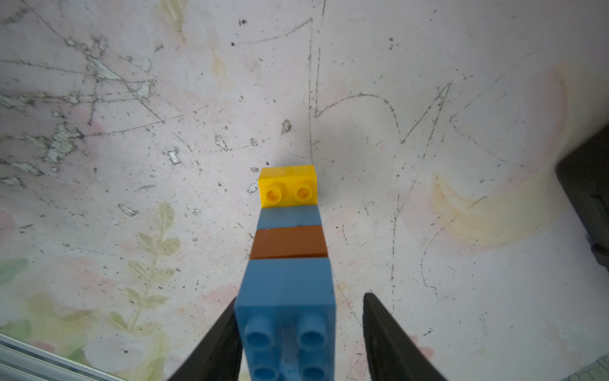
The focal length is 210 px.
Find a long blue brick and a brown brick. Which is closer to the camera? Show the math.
Long blue brick: at (286, 302), depth ≈ 6.7 cm
Brown brick: at (301, 241), depth ≈ 9.2 cm
Comparison: 6.7 < 9.2
Answer: long blue brick
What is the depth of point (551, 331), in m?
0.266
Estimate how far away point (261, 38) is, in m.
0.140
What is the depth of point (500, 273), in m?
0.226
